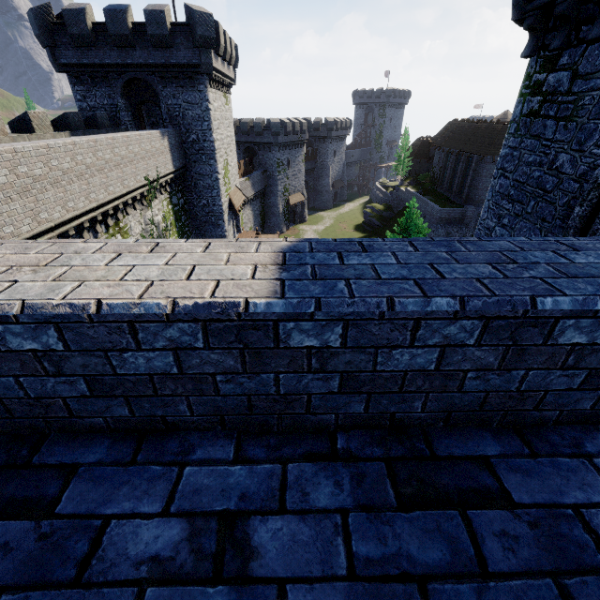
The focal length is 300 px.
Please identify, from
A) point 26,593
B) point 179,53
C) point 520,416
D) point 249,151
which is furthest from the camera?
point 249,151

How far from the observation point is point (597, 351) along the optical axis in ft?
5.65

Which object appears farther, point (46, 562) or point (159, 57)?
point (159, 57)

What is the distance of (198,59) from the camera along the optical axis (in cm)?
2059

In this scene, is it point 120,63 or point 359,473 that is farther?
point 120,63

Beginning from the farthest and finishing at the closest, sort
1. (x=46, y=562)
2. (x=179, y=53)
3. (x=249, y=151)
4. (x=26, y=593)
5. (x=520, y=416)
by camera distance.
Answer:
(x=249, y=151) → (x=179, y=53) → (x=520, y=416) → (x=46, y=562) → (x=26, y=593)

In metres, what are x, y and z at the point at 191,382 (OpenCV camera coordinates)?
(-0.65, 0.49, 1.79)

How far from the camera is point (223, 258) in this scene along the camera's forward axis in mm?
1996

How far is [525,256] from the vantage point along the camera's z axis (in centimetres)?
203

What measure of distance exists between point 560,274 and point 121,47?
28350mm

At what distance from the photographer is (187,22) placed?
1961 cm

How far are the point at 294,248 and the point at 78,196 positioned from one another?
45.7 ft

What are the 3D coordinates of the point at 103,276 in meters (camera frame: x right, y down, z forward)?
(-1.16, -0.14, 1.77)

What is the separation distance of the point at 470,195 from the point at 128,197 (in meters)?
39.5

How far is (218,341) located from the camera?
5.36 ft

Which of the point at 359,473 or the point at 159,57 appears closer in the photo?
the point at 359,473

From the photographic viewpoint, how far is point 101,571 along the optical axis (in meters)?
1.41

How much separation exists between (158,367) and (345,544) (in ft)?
4.45

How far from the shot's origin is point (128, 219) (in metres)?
16.7

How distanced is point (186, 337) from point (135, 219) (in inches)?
741

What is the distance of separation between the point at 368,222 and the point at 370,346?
188ft

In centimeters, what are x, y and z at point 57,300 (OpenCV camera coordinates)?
(-124, 0, 154)

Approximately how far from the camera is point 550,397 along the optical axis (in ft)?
6.30
